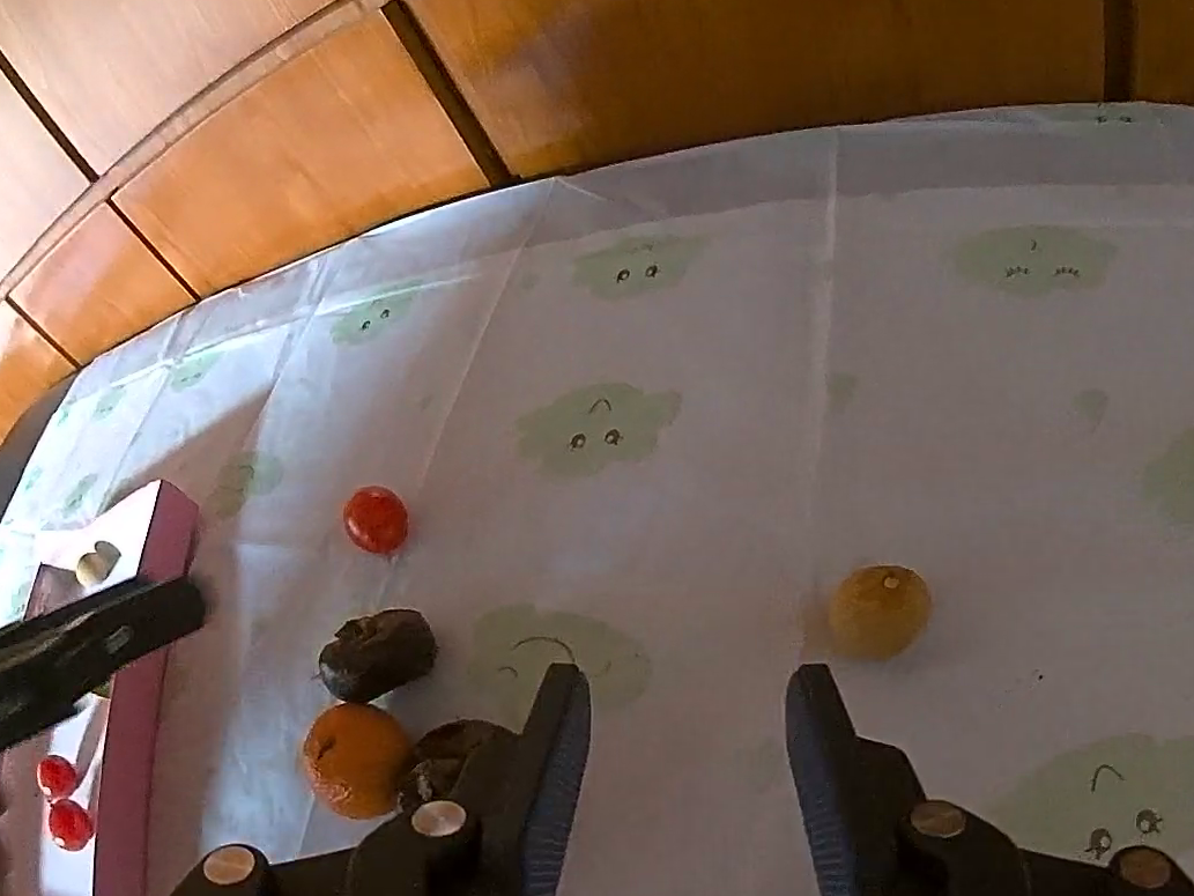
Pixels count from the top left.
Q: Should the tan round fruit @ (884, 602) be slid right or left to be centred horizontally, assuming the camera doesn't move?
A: left
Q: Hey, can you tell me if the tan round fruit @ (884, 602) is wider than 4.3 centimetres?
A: No
